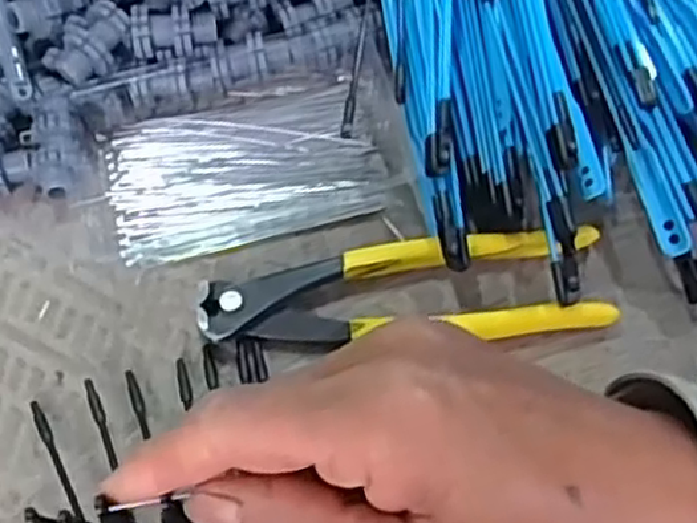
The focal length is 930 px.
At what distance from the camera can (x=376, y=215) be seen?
1.350ft

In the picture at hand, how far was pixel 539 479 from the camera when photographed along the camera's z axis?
19.4 cm

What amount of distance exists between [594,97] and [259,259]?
0.159 metres

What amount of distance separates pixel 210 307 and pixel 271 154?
8.8 cm

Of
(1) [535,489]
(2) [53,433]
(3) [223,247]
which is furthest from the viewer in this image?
(3) [223,247]

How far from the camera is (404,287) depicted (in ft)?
1.297

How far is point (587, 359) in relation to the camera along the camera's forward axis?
374 millimetres

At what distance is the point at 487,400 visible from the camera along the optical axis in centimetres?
19.8

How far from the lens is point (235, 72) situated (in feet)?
1.442

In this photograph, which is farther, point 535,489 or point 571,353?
point 571,353

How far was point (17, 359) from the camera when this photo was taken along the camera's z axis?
0.387 meters

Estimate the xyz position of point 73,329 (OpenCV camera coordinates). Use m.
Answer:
(-0.117, 0.029, 0.392)

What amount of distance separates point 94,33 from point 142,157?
0.059 metres

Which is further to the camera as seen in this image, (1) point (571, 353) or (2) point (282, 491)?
(1) point (571, 353)

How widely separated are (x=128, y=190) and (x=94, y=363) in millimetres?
85

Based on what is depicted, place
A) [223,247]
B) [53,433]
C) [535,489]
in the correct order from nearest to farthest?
[535,489] → [53,433] → [223,247]

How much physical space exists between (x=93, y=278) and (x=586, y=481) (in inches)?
10.45

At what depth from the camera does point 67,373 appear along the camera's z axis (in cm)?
38.1

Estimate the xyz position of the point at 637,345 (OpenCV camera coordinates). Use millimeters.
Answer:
(116, 34, 375)

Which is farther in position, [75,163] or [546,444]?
[75,163]

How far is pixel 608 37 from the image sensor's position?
39.6 cm

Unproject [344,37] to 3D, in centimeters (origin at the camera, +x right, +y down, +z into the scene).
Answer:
(-0.2, -10.5, 43.7)

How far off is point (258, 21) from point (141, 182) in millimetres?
97
